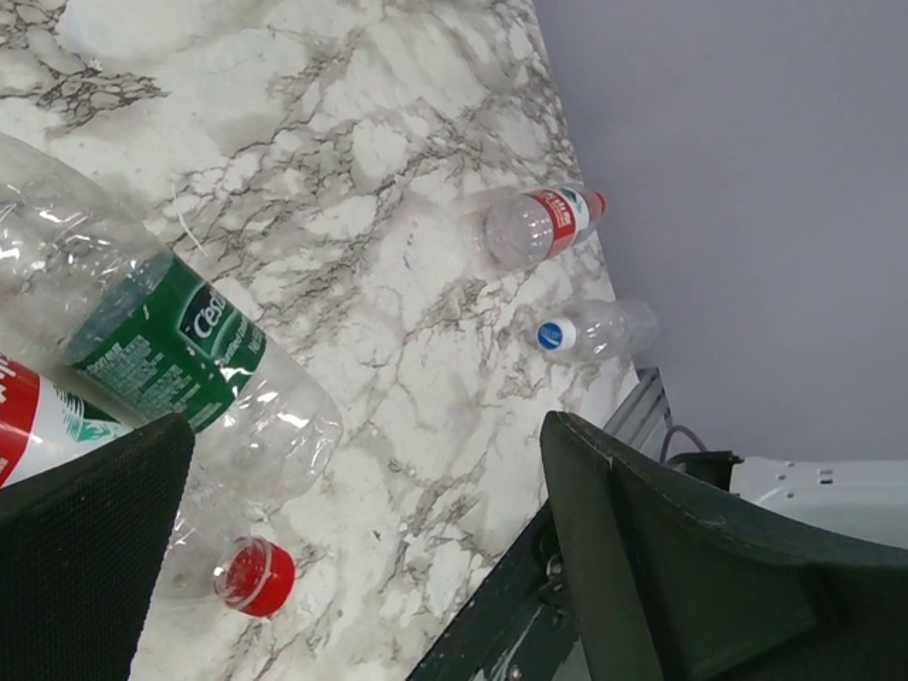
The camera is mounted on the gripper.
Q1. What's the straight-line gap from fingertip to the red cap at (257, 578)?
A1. around 0.156 m

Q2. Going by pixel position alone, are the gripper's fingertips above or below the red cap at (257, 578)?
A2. above

